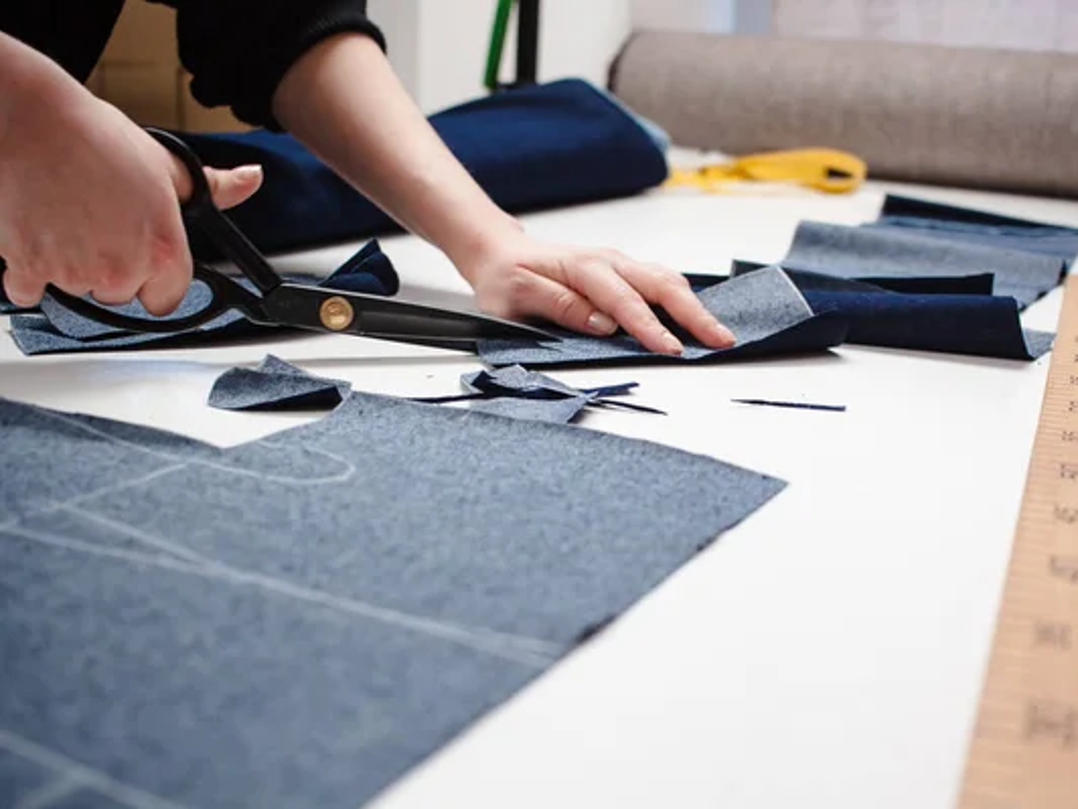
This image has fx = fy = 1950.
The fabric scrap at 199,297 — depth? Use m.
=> Roughly 1.143 meters.
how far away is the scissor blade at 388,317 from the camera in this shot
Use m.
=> Roughly 1.036 meters.
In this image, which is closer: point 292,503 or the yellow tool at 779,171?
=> Point 292,503.
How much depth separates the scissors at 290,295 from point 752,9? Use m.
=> Roughly 1.396 meters.
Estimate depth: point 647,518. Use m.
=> Roughly 0.823 meters.
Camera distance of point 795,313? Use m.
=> Roughly 1.085 meters.
